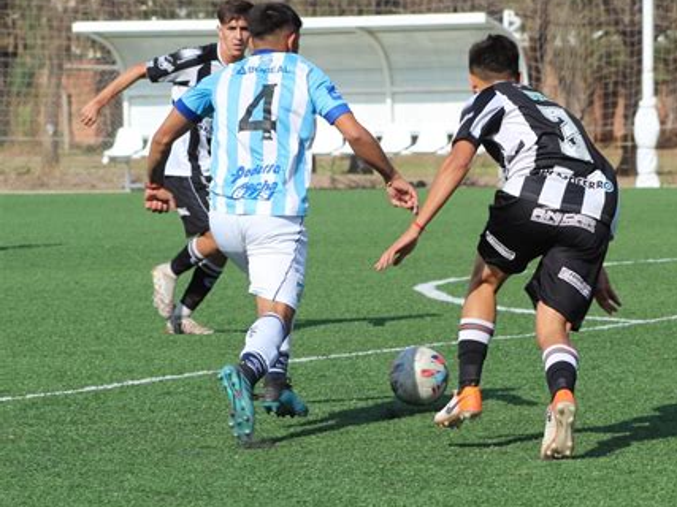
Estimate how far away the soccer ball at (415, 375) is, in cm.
1468.7
